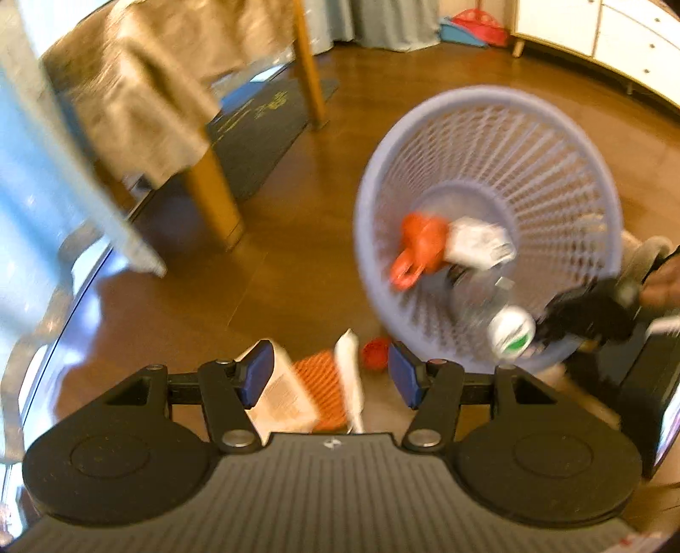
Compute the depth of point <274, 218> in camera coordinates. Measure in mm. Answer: 560 millimeters
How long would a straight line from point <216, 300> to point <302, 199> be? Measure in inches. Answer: 9.5 inches
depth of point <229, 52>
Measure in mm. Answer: 298 millimeters
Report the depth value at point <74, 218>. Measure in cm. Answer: 47.1 centimeters
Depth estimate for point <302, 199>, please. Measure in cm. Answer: 57.9 centimeters
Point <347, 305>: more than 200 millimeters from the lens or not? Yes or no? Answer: yes
